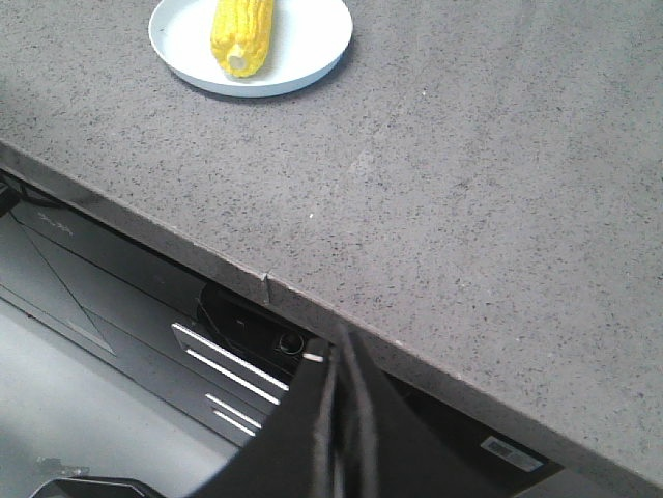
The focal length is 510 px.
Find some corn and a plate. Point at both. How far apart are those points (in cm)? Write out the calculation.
Corn: at (242, 21), depth ≈ 42.0 cm
Plate: at (312, 30), depth ≈ 49.4 cm
Difference across the image ≈ 5.9 cm
Depth difference = 49.4 − 42.0 = 7.4 cm
Total distance = √(difference across the image² + depth difference²) = √(5.9² + 7.4²) = 9.5 cm
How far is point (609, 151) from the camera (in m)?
0.418
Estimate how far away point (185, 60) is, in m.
0.456
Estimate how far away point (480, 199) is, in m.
0.383
